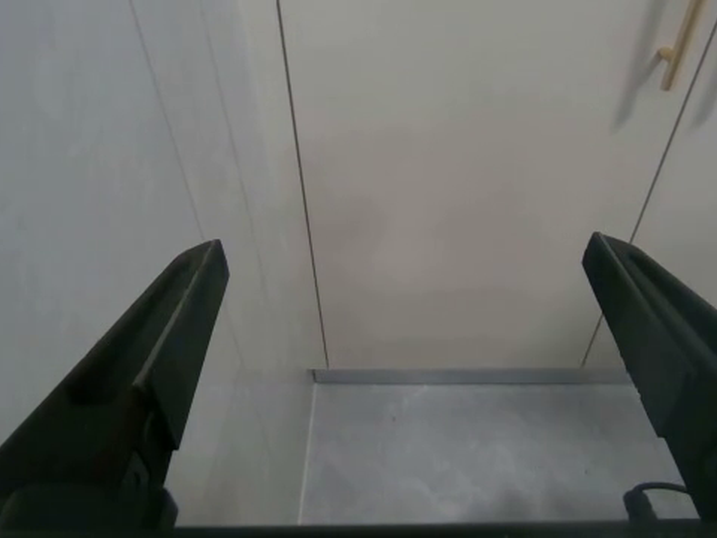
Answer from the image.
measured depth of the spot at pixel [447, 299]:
0.646 m
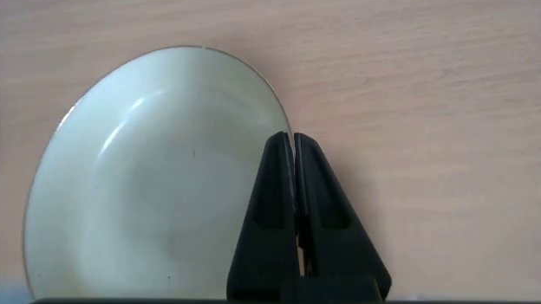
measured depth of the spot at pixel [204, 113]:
0.172 m
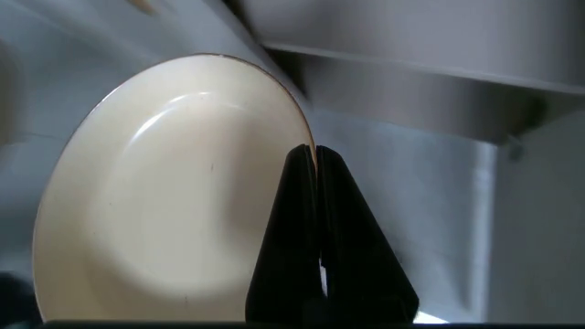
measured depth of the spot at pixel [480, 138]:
0.564 m
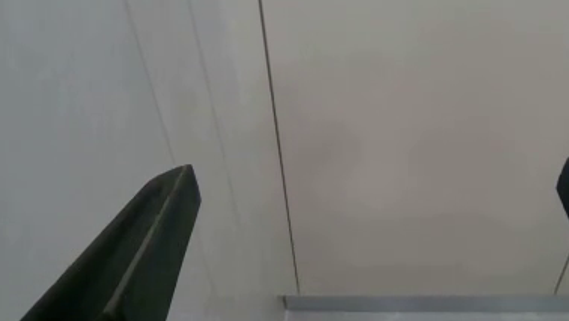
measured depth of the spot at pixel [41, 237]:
0.193 m
